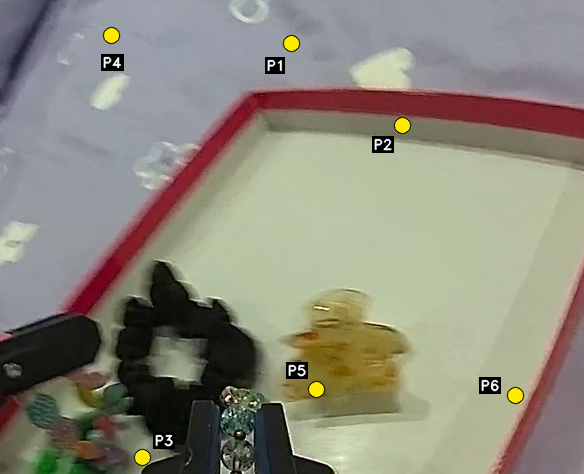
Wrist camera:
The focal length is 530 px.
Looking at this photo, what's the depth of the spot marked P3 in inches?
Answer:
7.7 inches.
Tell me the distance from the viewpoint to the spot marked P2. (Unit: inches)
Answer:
9.9 inches.
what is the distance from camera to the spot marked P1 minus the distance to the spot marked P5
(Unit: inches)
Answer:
6.6 inches.
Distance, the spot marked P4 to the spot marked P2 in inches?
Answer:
13.8 inches.
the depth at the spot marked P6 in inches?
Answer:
6.1 inches.
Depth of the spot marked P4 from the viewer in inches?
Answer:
18.6 inches.
